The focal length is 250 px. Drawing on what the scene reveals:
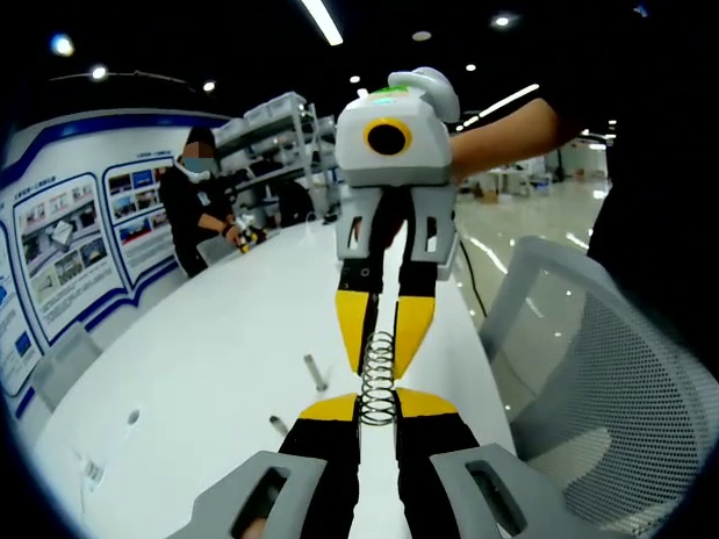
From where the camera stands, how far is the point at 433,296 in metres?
0.130

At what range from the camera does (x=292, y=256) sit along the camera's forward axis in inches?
38.33

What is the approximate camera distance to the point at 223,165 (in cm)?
265.1

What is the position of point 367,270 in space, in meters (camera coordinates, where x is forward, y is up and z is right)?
(0.147, 0.000, 0.005)

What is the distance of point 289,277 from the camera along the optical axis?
0.745 meters

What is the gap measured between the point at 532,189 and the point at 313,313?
18.536 ft

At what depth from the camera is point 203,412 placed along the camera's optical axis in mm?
277

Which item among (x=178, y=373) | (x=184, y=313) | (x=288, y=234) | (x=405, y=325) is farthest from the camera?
(x=288, y=234)

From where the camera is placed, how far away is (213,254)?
130.5 centimetres

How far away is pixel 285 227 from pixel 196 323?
68.02 inches

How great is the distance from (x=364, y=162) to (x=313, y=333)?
1.159ft

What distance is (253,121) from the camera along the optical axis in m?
2.004

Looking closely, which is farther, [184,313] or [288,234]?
[288,234]

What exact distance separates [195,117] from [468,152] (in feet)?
11.224

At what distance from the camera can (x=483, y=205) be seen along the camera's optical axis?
4.317 m

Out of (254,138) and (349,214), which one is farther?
(254,138)

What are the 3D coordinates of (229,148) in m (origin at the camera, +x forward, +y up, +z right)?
(2.317, 1.411, -1.511)

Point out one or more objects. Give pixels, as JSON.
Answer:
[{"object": "mesh chair", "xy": [605, 376]}]
